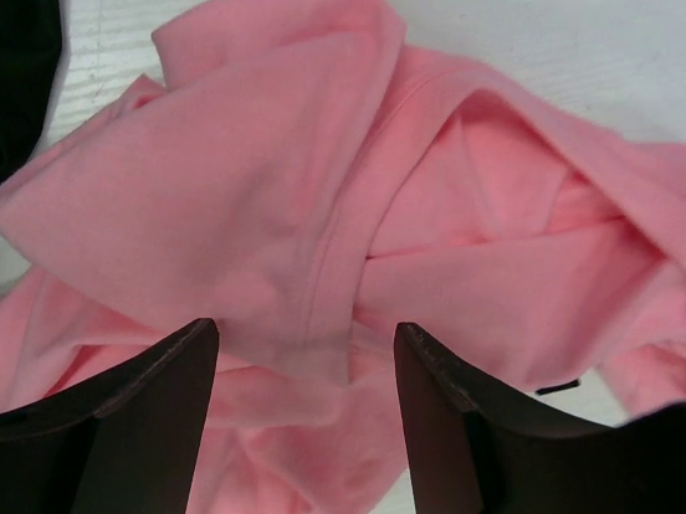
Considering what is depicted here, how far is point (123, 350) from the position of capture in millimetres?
174

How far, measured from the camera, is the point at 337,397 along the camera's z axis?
203 mm

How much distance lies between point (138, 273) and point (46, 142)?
98 mm

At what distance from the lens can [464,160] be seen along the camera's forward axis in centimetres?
16.1

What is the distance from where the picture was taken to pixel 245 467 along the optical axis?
20.3 centimetres

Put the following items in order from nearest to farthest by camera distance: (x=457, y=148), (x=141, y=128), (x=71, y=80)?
(x=141, y=128) → (x=457, y=148) → (x=71, y=80)

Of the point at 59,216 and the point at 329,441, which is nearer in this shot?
the point at 59,216

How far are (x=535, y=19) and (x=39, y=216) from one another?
8.11 inches

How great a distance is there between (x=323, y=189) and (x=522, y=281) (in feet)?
0.246

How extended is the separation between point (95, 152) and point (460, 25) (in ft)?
0.508

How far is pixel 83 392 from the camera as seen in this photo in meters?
0.086

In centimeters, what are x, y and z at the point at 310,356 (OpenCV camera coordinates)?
(-1.1, 3.3, 15.7)

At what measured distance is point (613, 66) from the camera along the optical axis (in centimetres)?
21.7

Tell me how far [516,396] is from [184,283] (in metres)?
0.101

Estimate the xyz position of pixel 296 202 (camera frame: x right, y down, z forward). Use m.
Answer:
(-0.014, -0.016, 0.145)

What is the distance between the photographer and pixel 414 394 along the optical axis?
0.387ft

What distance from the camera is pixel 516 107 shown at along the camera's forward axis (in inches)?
6.14

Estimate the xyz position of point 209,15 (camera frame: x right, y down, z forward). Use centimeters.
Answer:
(-4.0, -7.2, 14.4)

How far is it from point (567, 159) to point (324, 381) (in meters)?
0.109

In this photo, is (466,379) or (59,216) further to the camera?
(59,216)

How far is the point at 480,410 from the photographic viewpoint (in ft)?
0.261

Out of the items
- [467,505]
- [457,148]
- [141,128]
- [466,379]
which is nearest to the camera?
[467,505]

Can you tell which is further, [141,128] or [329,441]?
[329,441]
